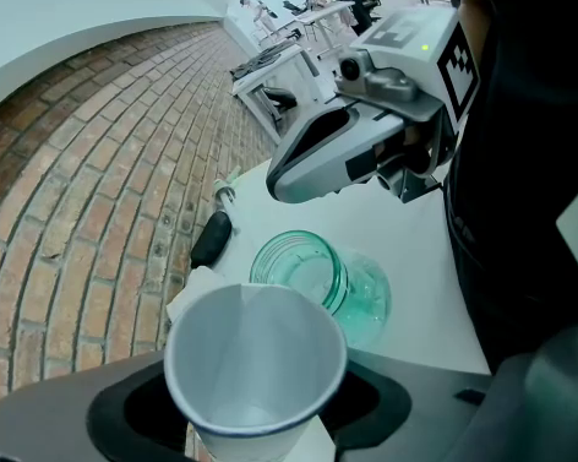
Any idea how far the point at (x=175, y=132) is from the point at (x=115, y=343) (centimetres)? About 72.0 centimetres, straight-line.
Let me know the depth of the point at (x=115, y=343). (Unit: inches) 8.8 inches from the camera.
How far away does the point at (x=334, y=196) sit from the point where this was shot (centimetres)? Estimated at 43.5 centimetres.
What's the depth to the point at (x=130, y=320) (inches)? 10.7 inches.
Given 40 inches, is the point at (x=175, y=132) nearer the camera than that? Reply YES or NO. YES
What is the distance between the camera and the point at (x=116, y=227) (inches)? Approximately 12.3 inches.
